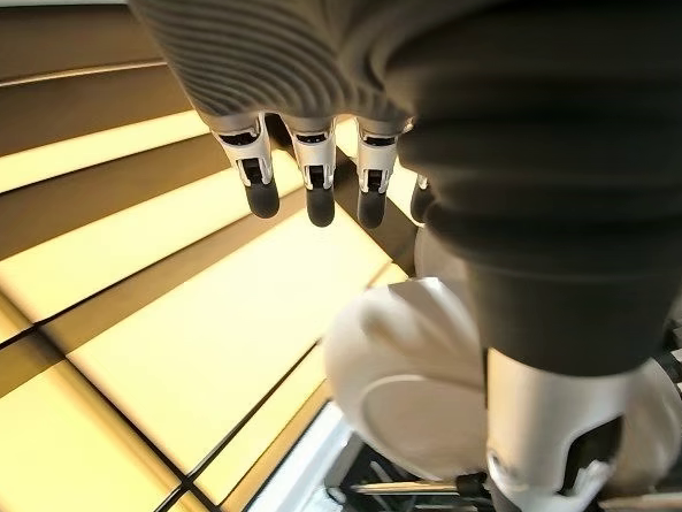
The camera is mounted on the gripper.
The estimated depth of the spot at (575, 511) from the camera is 3.6 inches.
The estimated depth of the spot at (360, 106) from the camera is 3.5 inches.
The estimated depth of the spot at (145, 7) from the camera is 2.7 inches.
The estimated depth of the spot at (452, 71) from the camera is 2.1 inches.
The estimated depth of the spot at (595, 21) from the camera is 1.7 inches.
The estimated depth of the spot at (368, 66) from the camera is 2.5 inches.
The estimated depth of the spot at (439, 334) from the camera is 6.9 inches.
